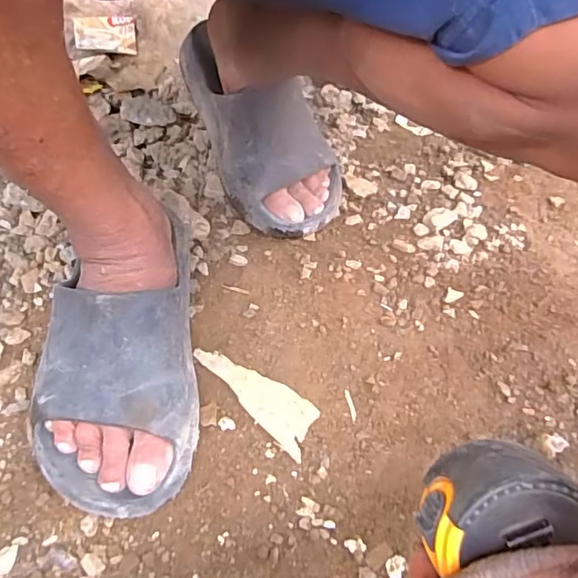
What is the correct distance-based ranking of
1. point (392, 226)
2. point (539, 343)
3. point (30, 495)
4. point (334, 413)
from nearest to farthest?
1. point (30, 495)
2. point (334, 413)
3. point (539, 343)
4. point (392, 226)

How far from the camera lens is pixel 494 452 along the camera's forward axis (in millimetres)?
226

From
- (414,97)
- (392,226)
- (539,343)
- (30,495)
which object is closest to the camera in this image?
(414,97)

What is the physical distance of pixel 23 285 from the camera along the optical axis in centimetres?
45.9

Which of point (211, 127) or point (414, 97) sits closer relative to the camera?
point (414, 97)

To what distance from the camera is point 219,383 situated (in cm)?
42.1

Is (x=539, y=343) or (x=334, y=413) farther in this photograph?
(x=539, y=343)

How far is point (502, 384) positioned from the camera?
43.6 centimetres

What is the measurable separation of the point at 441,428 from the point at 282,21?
34.4 centimetres

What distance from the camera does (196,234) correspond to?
50.6 cm

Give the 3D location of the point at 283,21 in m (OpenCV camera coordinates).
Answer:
(-0.005, -0.215, 0.423)

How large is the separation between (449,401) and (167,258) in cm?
24.7

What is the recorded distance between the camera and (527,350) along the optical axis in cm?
45.9

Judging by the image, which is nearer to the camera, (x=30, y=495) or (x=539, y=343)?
(x=30, y=495)

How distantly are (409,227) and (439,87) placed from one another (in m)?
0.27

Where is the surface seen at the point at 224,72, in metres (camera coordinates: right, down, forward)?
(-0.062, -0.205, 0.496)

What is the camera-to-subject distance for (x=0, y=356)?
418mm

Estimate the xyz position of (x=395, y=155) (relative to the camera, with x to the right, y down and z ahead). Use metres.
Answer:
(0.120, -0.154, 0.612)

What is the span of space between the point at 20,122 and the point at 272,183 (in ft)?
0.91

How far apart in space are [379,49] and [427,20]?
5.3cm

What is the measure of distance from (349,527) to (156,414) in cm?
15.2

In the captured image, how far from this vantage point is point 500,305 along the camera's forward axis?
48.7cm

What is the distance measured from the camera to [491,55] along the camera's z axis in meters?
0.24
